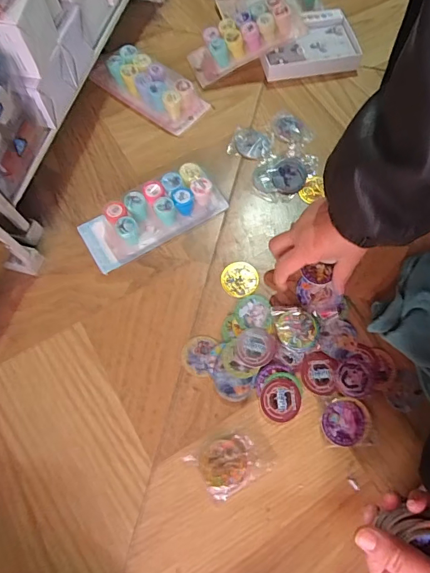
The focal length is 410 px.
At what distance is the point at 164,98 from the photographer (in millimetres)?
567

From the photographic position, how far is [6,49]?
0.417 m

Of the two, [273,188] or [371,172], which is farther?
[273,188]

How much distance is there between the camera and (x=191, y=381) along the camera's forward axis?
46.9cm

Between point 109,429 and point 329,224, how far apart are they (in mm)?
314

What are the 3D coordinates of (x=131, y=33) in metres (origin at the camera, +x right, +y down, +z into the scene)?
(-0.129, -0.402, 0.653)

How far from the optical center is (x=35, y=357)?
482 millimetres

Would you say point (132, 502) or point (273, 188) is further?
point (273, 188)

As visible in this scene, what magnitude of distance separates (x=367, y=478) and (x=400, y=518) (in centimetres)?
12.4

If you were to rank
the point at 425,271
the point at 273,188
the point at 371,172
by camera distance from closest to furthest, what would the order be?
the point at 371,172 → the point at 425,271 → the point at 273,188

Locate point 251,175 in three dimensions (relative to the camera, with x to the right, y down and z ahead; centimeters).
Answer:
(5.3, -15.5, 56.4)

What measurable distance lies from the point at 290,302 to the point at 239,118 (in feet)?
0.970

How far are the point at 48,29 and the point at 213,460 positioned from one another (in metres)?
0.482

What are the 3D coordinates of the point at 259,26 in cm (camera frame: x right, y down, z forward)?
(6.6, -37.6, 57.6)

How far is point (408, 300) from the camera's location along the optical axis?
0.462 meters

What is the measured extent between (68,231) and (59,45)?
0.210 meters

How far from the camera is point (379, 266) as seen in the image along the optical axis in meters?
0.501

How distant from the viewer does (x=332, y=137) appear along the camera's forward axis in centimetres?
57.6

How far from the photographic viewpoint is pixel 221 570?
40.6 centimetres

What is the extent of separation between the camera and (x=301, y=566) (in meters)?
0.405

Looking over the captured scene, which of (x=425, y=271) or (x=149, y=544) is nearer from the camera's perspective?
(x=149, y=544)

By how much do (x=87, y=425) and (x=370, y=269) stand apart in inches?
14.56

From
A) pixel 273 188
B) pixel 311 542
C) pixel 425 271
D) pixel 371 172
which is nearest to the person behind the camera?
pixel 371 172
